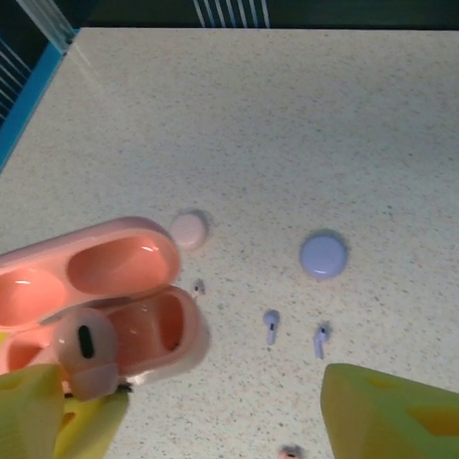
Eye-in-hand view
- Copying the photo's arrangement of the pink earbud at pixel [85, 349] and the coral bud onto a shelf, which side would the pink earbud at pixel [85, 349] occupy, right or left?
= left
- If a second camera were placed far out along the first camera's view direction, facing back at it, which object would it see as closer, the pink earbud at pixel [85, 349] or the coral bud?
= the coral bud
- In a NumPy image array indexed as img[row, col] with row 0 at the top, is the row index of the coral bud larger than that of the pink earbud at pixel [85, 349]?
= yes
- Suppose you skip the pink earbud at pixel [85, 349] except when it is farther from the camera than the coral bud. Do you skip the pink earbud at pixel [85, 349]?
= yes
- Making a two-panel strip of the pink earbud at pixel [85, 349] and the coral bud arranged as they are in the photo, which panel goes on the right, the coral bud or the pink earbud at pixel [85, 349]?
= the coral bud
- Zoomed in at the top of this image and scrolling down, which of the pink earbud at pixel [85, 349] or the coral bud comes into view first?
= the pink earbud
